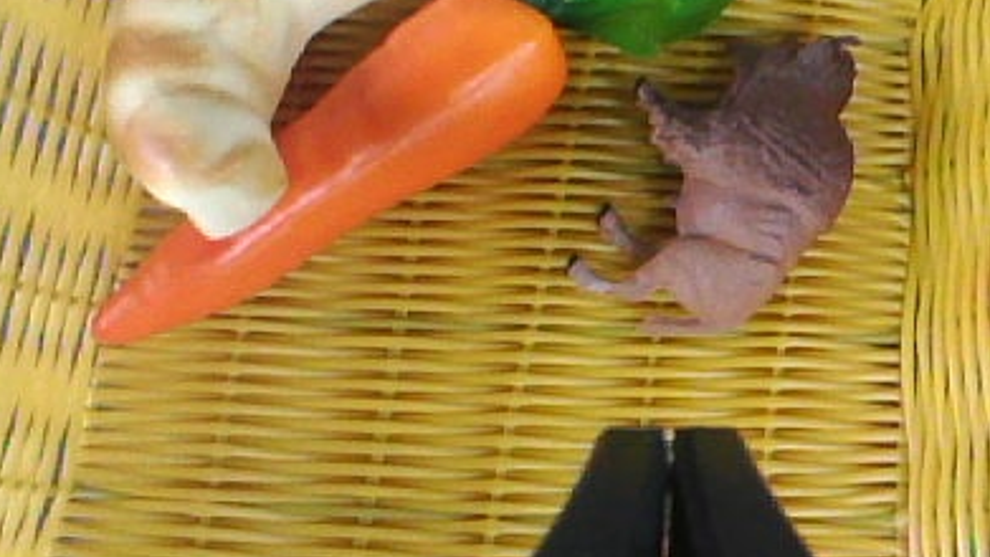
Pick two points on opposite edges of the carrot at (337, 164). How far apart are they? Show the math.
Physical size: about 14.3 cm
Edges: (95, 336), (546, 18)
Size in pixels = sqrt((546 - 95)^2 + (336 - 18)^2) = 552 px
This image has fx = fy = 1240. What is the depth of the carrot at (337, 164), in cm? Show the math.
Depth = focal length * physical size / size in pixels = 1240 * 14.3 / 552 = 32.1 cm
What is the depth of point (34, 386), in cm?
31.3
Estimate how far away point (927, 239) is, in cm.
34.0
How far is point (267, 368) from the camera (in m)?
0.333
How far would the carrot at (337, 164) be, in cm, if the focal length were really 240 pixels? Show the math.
Depth = focal length * physical size / size in pixels = 240 * 14.3 / 552 = 6.2 cm
